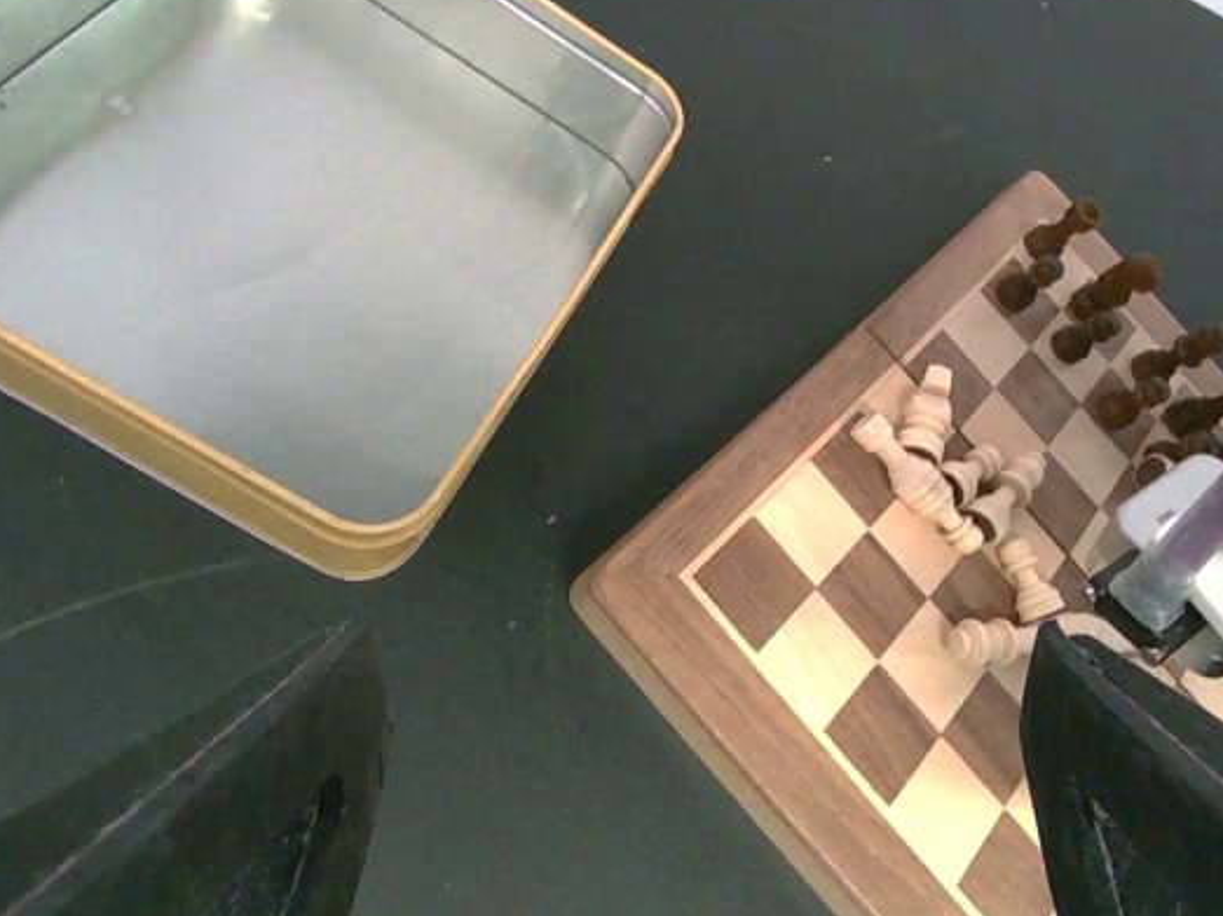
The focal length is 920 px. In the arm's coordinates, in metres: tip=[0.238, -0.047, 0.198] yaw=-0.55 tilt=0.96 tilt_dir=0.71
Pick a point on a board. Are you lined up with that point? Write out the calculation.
Board: pixel (781, 605)
Going straight down, the gripper lands at: (443, 757)
Error right in the picture ~ 0.095 m
Error up in the picture ~ 0.046 m
Picture right, in the arm's axes = (cos(yaw), sin(yaw)) = (cos(-0.55), sin(-0.55)) = (0.853, -0.523)
Picture up, in the arm's axes = (-sin(yaw), cos(yaw)) = (0.523, 0.853)
Move = error right * picture right + error up * picture up = 0.095 * (0.853, -0.523) + 0.046 * (0.523, 0.853) = (0.105, -0.010) m
Target = tip + move = (0.238, -0.047) + (0.105, -0.010) = (0.343, -0.057) m
Length of the move = sqrt(0.105**2 + (-0.010)**2) = 0.105 m
Lined up (within 0.02 m)? 0.105 >= 0.02, so no
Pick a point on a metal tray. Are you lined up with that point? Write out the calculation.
Metal tray: pixel (296, 176)
Going straight down, the gripper lands at: (443, 757)
Error right in the picture ~ -0.072 m
Error up in the picture ~ 0.179 m
Picture right, in the arm's axes = (cos(yaw), sin(yaw)) = (cos(-0.55), sin(-0.55)) = (0.853, -0.523)
Picture up, in the arm's axes = (-sin(yaw), cos(yaw)) = (0.523, 0.853)
Move = error right * picture right + error up * picture up = -0.072 * (0.853, -0.523) + 0.179 * (0.523, 0.853) = (0.032, 0.190) m
Target = tip + move = (0.238, -0.047) + (0.032, 0.190) = (0.270, 0.143) m
Length of the move = sqrt(0.032**2 + 0.190**2) = 0.193 m
Lined up (within 0.02 m)? 0.193 >= 0.02, so no
